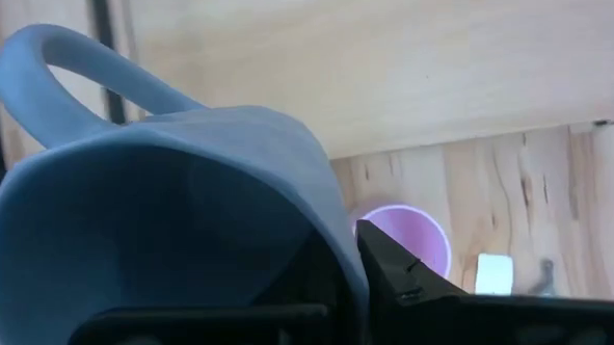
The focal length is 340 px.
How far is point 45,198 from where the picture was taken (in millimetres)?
75

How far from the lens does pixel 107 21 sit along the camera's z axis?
1.235 feet

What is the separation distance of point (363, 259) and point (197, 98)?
17.9 centimetres

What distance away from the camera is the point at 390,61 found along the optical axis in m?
0.216

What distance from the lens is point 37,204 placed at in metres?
0.074

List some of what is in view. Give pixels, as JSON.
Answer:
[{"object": "grey-blue mug", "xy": [168, 195]}, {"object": "held mug", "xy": [231, 143]}, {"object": "handle", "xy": [64, 64]}]

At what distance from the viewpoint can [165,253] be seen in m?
0.123

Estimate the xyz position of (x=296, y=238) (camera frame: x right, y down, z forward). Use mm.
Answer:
(-4, 28, 143)

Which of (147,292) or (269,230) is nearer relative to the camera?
(147,292)

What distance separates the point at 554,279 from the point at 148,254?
15.98 inches

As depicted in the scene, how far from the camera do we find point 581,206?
0.353 metres

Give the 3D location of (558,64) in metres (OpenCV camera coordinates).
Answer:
(0.157, -0.067, 0.210)

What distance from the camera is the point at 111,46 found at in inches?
14.85

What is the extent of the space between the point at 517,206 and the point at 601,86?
0.177m

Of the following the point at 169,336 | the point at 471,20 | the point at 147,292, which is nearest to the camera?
the point at 169,336

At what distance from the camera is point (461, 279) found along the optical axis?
36.1cm

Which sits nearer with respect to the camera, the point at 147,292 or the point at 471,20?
the point at 147,292
